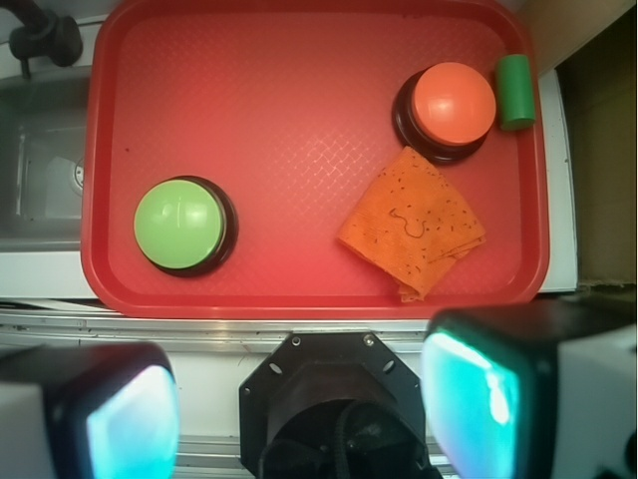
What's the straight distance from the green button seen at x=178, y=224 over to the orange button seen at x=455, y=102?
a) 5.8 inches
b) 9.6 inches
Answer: b) 9.6 inches
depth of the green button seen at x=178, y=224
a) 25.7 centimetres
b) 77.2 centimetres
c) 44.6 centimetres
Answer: a) 25.7 centimetres
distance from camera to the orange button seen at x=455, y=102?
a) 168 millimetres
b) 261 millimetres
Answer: b) 261 millimetres
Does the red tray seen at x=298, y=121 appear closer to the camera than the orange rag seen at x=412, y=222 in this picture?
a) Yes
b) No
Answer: b) No
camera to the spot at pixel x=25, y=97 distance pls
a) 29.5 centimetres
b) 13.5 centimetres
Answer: a) 29.5 centimetres
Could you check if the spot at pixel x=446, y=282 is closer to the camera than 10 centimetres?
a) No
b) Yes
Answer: a) No
